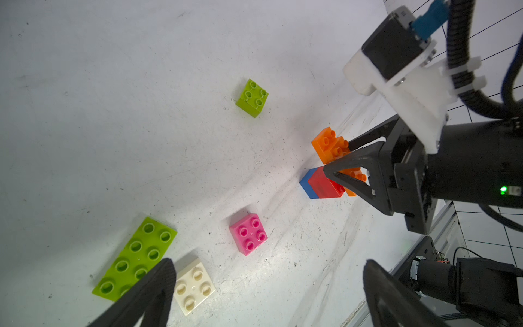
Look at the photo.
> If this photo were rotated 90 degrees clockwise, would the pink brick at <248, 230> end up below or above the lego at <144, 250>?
below
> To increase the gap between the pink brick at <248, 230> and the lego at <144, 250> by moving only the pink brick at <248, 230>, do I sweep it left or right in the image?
right
